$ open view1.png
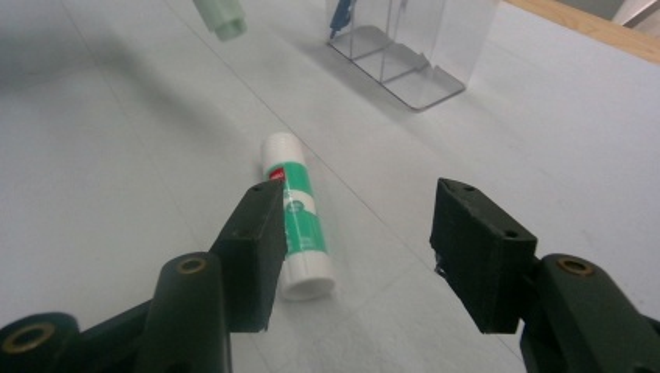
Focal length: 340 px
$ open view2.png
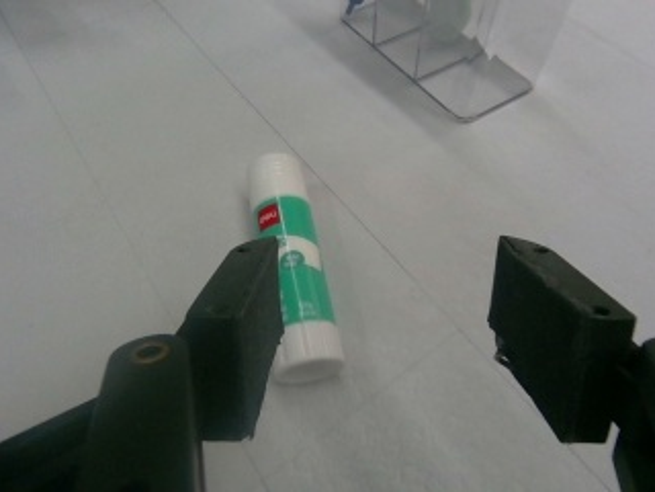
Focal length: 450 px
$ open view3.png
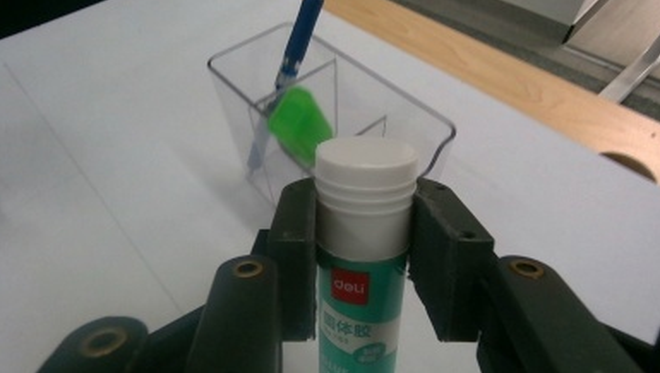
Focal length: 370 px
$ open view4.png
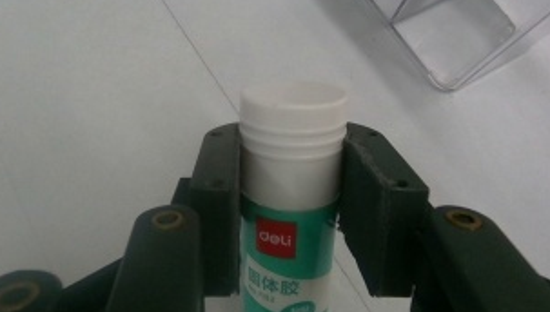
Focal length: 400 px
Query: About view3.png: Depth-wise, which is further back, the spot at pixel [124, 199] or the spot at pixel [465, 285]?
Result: Farther: the spot at pixel [124, 199]
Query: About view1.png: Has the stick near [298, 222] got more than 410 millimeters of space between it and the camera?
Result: Nope.
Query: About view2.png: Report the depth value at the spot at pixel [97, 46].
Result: About 290 millimeters from the camera.
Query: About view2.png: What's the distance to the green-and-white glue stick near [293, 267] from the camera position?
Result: It's roughly 167 millimeters from the lens.
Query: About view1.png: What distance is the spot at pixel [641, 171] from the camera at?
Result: Approximately 219 millimeters.
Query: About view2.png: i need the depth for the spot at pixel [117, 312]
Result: 188 millimeters, roughly.
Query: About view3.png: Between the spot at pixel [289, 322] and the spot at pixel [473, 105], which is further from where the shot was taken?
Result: The spot at pixel [473, 105].
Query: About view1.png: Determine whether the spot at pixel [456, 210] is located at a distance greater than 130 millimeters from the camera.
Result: Nope.
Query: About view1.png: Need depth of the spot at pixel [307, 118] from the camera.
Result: Estimated at 252 millimeters.
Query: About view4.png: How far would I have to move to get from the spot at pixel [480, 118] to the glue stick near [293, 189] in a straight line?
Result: approx 132 millimeters
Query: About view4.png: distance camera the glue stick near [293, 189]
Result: 85 millimeters from the camera.
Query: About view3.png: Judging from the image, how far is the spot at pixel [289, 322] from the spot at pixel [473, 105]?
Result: That's roughly 303 millimeters.
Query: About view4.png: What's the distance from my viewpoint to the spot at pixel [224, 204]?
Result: 71 millimeters, roughly.
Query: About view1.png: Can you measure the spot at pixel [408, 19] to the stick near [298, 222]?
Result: roughly 150 millimeters
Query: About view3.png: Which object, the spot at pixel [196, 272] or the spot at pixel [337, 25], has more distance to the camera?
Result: It's the spot at pixel [337, 25].
